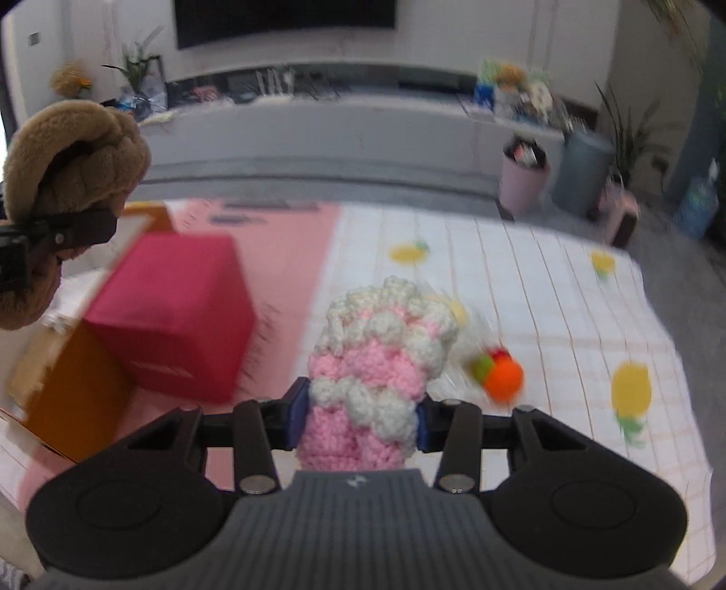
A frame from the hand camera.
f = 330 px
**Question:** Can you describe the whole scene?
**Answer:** A black gripper holds a fluffy pink and white item above a table with a white, grid-lined cloth printed with yellow fruit. On the left are a pinkish-red box, an open cardboard box and part of another dark gripper with a fuzzy brown item. Behind the table is a long pale ledge with plants and assorted items, with bins on the floor near its right end.

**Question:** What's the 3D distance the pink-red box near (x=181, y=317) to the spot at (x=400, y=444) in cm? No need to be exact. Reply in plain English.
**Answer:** ~19 centimeters

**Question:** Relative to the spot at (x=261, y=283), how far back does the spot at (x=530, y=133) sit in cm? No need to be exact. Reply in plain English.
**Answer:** The spot at (x=530, y=133) is 88 centimeters farther back.

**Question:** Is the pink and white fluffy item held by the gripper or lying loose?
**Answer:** Held between the jaws

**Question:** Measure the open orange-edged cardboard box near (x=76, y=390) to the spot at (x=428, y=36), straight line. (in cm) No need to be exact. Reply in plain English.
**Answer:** Estimated: 182 centimeters.

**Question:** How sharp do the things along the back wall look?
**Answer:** Somewhat blurry

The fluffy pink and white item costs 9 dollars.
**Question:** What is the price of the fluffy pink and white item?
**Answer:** 9 dollars

